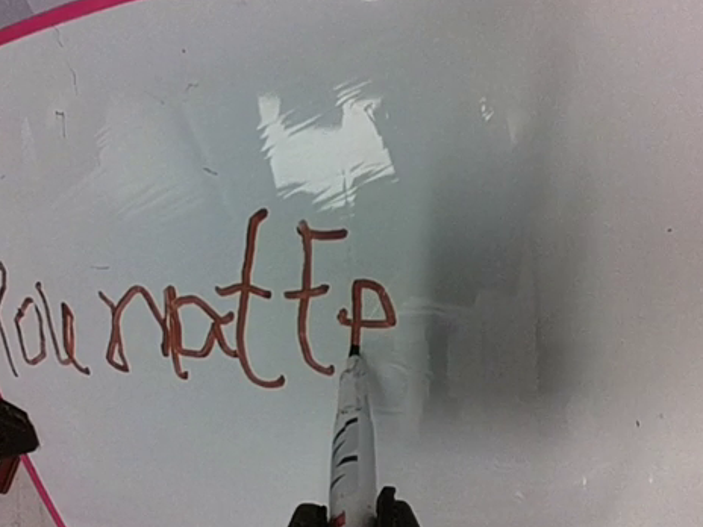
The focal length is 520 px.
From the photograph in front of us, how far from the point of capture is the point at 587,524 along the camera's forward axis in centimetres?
16.8

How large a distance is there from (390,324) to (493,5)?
0.306 feet

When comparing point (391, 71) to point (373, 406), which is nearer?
point (391, 71)

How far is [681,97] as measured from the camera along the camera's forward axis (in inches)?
4.58

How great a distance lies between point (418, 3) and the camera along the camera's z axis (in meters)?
0.120

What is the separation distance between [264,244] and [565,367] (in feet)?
0.321

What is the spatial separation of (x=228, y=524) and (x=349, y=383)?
104mm

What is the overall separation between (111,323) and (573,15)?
0.173 meters

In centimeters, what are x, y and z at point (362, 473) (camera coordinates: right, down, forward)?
(0.2, 4.4, 10.3)

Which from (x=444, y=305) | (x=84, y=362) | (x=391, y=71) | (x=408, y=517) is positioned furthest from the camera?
(x=84, y=362)

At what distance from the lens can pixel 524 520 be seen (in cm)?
17.1

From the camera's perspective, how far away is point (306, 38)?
0.127 metres

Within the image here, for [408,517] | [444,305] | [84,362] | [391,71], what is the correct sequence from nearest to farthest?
[408,517] → [391,71] → [444,305] → [84,362]

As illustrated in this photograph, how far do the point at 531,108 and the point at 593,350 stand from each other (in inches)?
2.92

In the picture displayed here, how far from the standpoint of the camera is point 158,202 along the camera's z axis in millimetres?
150

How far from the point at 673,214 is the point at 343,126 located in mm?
96

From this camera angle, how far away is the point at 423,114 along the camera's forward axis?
0.426 ft

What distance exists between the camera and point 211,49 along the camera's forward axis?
131 millimetres

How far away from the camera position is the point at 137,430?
18.6 cm

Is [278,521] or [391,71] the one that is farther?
[278,521]

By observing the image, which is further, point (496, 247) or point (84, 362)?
point (84, 362)

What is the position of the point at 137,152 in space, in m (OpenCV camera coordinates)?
(-0.064, -0.033, 0.145)

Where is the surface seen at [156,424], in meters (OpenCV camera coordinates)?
(-0.074, 0.061, 0.182)
